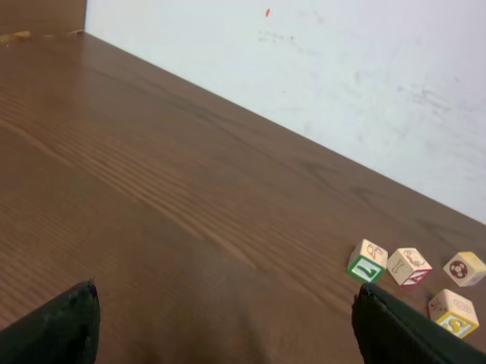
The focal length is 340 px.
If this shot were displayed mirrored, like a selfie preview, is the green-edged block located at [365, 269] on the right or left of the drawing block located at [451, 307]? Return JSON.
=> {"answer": "right"}
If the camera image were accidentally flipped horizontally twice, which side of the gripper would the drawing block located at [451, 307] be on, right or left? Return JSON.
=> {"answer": "right"}
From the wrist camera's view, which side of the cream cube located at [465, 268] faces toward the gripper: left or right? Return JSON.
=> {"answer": "left"}
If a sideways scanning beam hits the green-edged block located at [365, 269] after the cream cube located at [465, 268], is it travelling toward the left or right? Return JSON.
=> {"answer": "left"}
